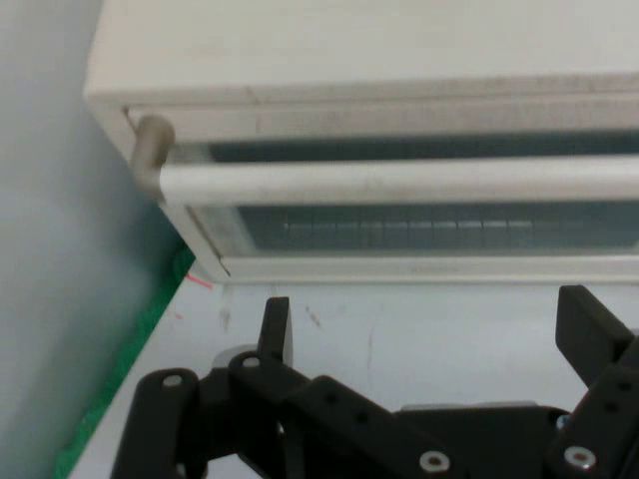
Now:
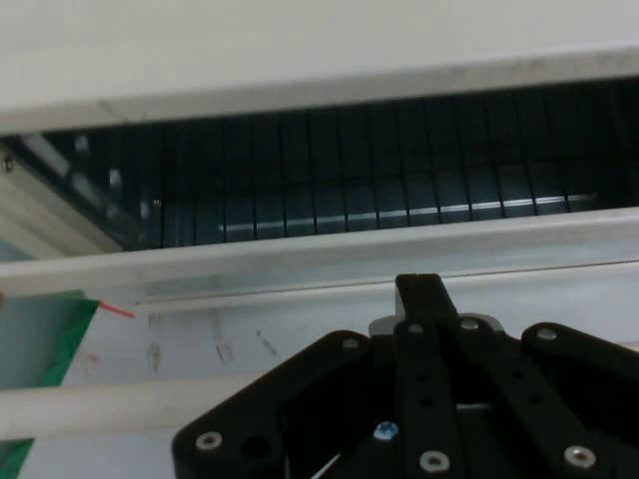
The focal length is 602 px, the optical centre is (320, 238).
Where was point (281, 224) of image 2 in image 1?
[332, 225]
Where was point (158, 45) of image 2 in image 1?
[283, 59]
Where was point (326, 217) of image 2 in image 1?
[370, 222]
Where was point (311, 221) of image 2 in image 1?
[356, 225]
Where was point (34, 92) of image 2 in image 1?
[210, 80]
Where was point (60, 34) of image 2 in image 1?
[227, 50]
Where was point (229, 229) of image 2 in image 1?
[292, 227]
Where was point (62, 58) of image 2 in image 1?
[227, 63]
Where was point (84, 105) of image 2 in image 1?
[236, 91]
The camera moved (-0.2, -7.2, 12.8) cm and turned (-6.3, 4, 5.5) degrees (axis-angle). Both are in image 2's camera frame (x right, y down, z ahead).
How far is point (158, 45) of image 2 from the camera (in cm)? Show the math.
Same point in image 1: (283, 59)
Lens distortion: small
With the camera's turn undone = (283, 59) rotated by (6.3, -4, -5.5) degrees = (217, -11)
Parallax in x = 217 - 158 = 59 px
Pixels from centre = 217 - 320 = -103 px
Depth = (focal length × move right - pixels from centre × move ahead) / parallax = (602 × (-0.2) - (-103) × 12.8) / 59 = (-120.4 - (-1318.4)) / 59 = 1198 / 59 = 20.3 cm
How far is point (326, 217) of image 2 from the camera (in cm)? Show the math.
Same point in image 1: (370, 222)
Lens distortion: small
With the camera's turn undone = (370, 222) rotated by (6.3, -4, -5.5) degrees = (323, 153)
Parallax in y = 153 - 217 = -64 px
Pixels from centre = 153 - 238 = -85 px
Depth = (focal length × move down - pixels from centre × move ahead) / parallax = (602 × (-7.2) - (-85) × 12.8) / (-64) = (-4334.4 - (-1088)) / (-64) = -3246.4 / (-64) = 50.7 cm
